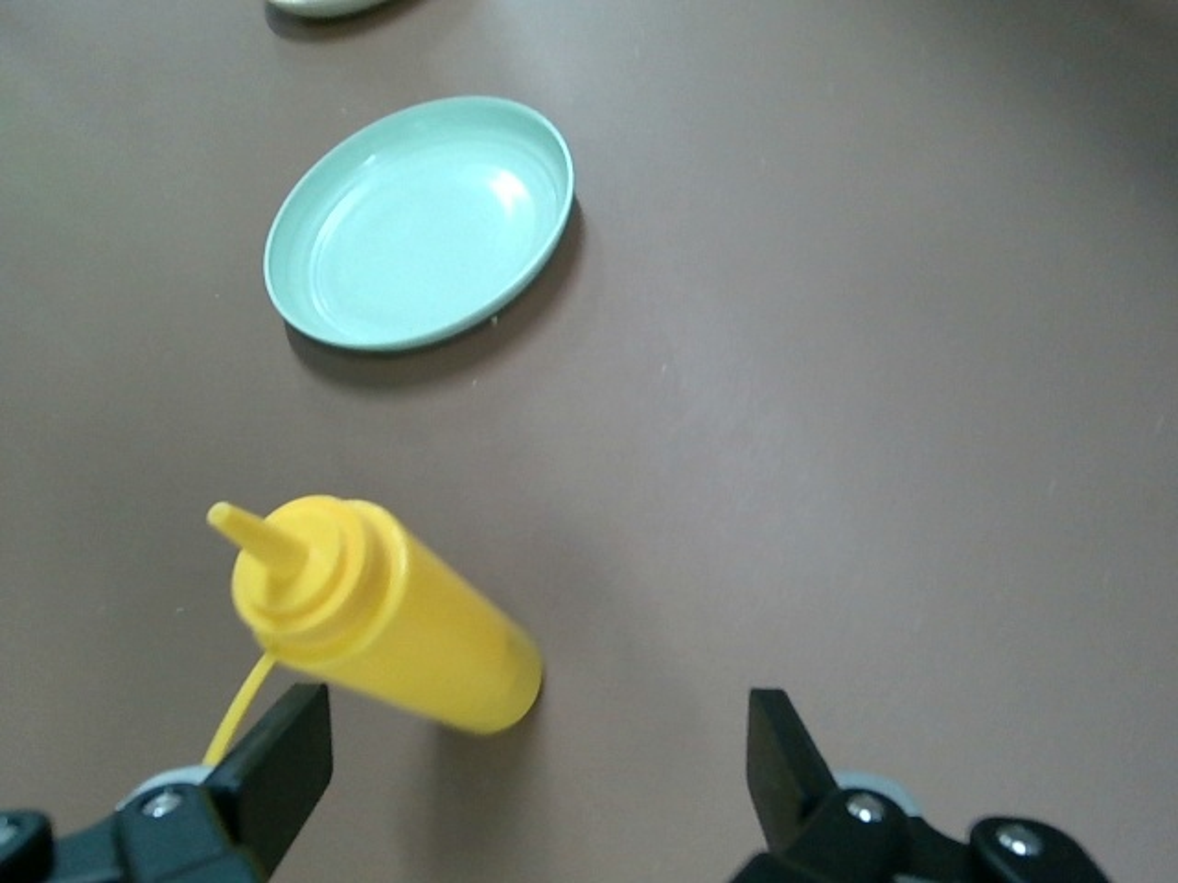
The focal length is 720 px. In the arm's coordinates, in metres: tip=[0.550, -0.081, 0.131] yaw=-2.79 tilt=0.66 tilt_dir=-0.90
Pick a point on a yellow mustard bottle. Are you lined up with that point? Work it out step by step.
Yellow mustard bottle: at (341, 593)
Going straight down, the gripper lands at: (647, 755)
Offset right in the image ≈ -0.048 m
Offset up in the image ≈ 0.026 m
Image right, in the arm's axes = (cos(yaw), sin(yaw)) = (cos(-2.79), sin(-2.79)) = (-0.939, -0.344)
Image up, in the arm's axes = (-sin(yaw), cos(yaw)) = (0.344, -0.939)
Move = offset right × image right + offset up × image up = -0.048 × (-0.939, -0.344) + 0.026 × (0.344, -0.939) = (0.054, -0.008) m
New position = tip + move = (0.550, -0.081) + (0.054, -0.008) = (0.604, -0.089) m
Distance to move = √(0.054² + (-0.008)²) = 0.055 m
Lined up (within 0.02 m)? 0.055 ≥ 0.02, so no
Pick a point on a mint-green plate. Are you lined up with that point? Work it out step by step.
Mint-green plate: at (431, 216)
Going straight down, the gripper lands at: (647, 755)
Offset right in the image ≈ -0.120 m
Offset up in the image ≈ 0.319 m
Image right, in the arm's axes = (cos(yaw), sin(yaw)) = (cos(-2.79), sin(-2.79)) = (-0.939, -0.344)
Image up, in the arm's axes = (-sin(yaw), cos(yaw)) = (0.344, -0.939)
Move = offset right × image right + offset up × image up = -0.120 × (-0.939, -0.344) + 0.319 × (0.344, -0.939) = (0.222, -0.258) m
New position = tip + move = (0.550, -0.081) + (0.222, -0.258) = (0.772, -0.339) m
Distance to move = √(0.222² + (-0.258)²) = 0.340 m
Lined up (within 0.02 m)? 0.340 ≥ 0.02, so no
